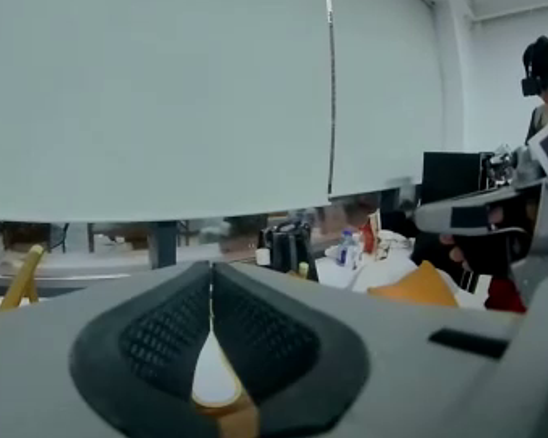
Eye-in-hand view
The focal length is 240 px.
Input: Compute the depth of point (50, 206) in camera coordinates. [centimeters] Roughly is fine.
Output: Estimated at 61cm.
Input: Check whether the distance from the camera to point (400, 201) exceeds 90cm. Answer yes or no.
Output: Yes
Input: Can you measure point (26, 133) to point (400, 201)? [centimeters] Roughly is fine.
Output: Best guess: 245cm.
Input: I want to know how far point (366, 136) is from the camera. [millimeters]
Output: 1471mm.
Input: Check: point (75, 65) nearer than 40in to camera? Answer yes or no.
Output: Yes
